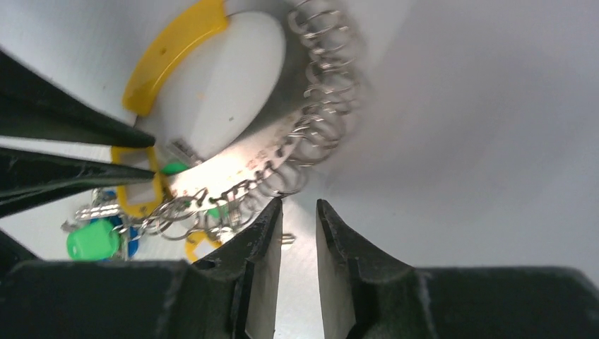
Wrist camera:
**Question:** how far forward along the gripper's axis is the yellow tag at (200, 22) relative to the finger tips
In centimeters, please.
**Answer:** About 7.4 centimeters.

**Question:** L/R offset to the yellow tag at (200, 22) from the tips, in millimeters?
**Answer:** 49 millimeters left.

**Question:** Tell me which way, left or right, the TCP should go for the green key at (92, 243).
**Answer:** Left.

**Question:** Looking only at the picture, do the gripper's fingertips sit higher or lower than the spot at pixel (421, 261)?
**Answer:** Higher.

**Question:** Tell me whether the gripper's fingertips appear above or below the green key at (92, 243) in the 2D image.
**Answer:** Above.

